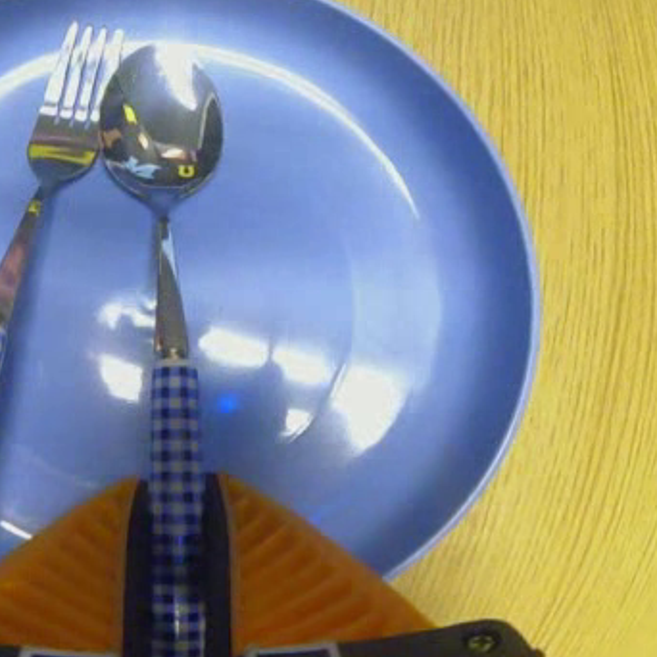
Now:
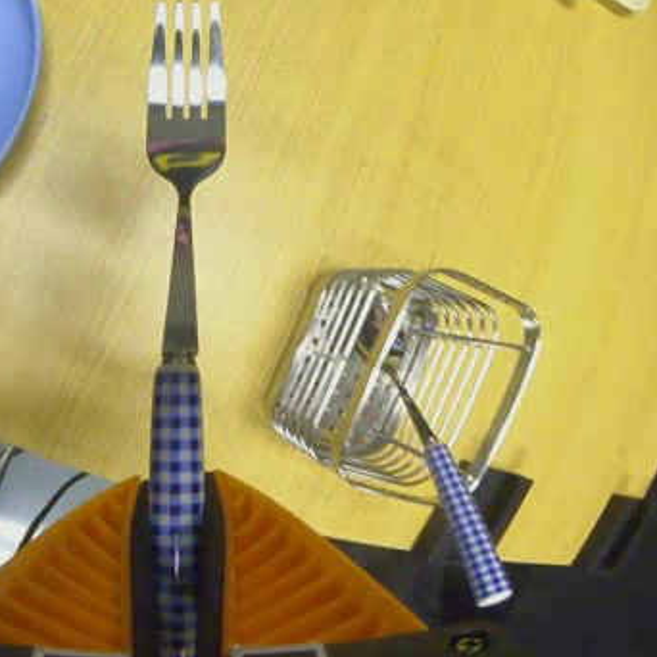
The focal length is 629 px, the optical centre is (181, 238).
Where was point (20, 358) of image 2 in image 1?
hidden
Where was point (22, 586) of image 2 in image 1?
on the gripper
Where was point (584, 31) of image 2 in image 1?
out of view
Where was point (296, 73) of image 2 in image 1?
out of view
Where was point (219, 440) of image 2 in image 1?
out of view
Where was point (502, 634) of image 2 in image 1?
on the gripper
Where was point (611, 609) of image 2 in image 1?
out of view
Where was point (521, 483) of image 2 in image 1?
out of view
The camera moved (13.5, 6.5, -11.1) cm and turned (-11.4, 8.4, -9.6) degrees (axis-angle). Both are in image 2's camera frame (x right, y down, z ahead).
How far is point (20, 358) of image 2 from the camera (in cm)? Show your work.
In image 1: hidden, so can't triangulate
Depth by eye: about 29.7 cm
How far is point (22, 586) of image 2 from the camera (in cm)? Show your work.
In image 1: it moves with the camera, so can't triangulate
Depth by eye: about 9.0 cm
